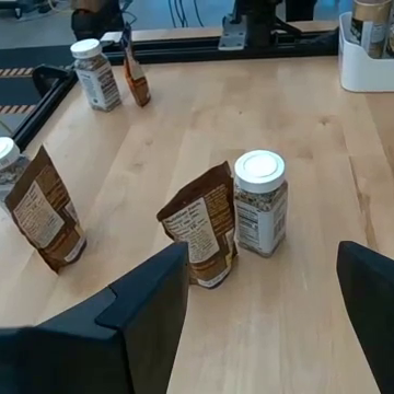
the white-lidded cylindrical jar at pixel x=259, y=208 forward distance from tips along the gripper's axis	201 mm.
fingertip plane to the dark brown crinkly sachet at pixel x=202, y=223	184 mm.
required lateral move for the dark brown crinkly sachet at pixel x=202, y=223	Left.
